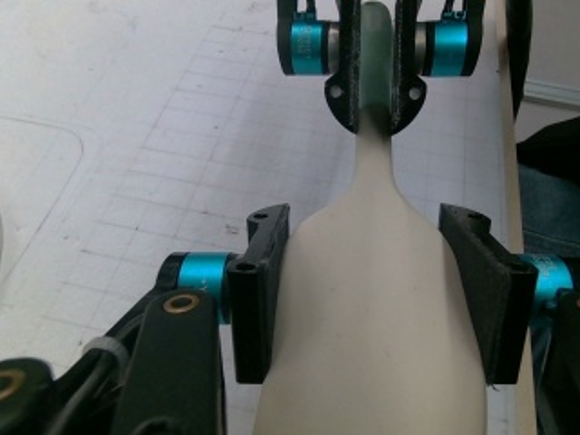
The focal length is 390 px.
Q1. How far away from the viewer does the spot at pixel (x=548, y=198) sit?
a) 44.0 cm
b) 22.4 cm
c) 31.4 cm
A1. c

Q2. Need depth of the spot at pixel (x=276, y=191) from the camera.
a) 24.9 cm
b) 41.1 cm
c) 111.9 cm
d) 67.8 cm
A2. a

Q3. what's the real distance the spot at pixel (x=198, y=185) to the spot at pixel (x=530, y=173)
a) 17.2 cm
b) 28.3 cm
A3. b

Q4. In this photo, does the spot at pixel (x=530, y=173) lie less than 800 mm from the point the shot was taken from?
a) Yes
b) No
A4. a

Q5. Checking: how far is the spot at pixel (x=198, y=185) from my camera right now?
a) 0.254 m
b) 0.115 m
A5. a

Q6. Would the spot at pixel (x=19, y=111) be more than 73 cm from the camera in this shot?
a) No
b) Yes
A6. a

